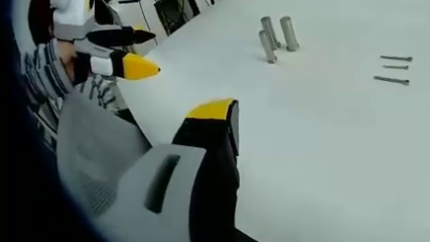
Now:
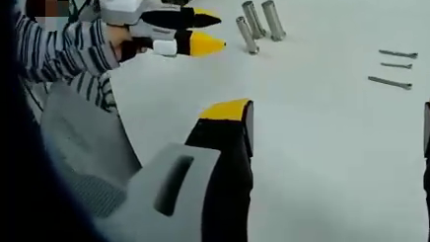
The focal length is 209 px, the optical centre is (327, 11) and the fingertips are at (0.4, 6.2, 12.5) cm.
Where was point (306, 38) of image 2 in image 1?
[317, 48]
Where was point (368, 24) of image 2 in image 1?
[369, 35]
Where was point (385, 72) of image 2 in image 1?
[387, 72]
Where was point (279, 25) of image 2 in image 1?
[294, 38]
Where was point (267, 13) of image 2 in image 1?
[284, 27]
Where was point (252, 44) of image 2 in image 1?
[272, 55]
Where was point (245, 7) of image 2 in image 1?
[263, 22]
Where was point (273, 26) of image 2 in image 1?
[289, 38]
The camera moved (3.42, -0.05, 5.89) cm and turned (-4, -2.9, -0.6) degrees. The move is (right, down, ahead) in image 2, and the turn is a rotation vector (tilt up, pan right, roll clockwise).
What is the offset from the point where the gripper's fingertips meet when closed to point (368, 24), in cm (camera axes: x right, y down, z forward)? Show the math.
In image 1: (369, 35)
Lens distortion: small
Corrected for the turn = (369, 35) rotated by (4, 2.9, 0.6) degrees = (380, 21)
Parallax in x = 380 - 368 = 12 px
Pixels from centre = 380 - 327 = 53 px
Depth = (focal length * move right - pixels from centre * move ahead) / parallax = (209 * 3.42 - 53 * 5.89) / 12 = (714.78 - 312.17) / 12 = 402.61 / 12 = 33.6 cm
Right of the camera = (x - centre x) * depth / focal length = (368 - 327) * 33.6 / 209 = 6.6 cm
Down from the camera = (y - centre y) * depth / focal length = (24 - 11) * 33.6 / 209 = 2.1 cm
From the fingertips = (right, down, depth) - fingertips = (6.6, 2.1, 33.6) - (0.4, 6.2, 12.5) = (6.2, -4.1, 21.1) cm
Between the fingers? no
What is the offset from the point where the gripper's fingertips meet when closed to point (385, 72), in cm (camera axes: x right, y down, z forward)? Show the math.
In image 1: (387, 72)
Lens distortion: too large to triangulate
Depth ~ 23.7 cm
Right of the camera ~ 7.0 cm
Down from the camera ~ 7.3 cm
From the fingertips = (right, down, depth) - fingertips = (7.0, 7.3, 23.7) - (0.4, 6.2, 12.5) = (6.6, 1.1, 11.2) cm
Between the fingers? no
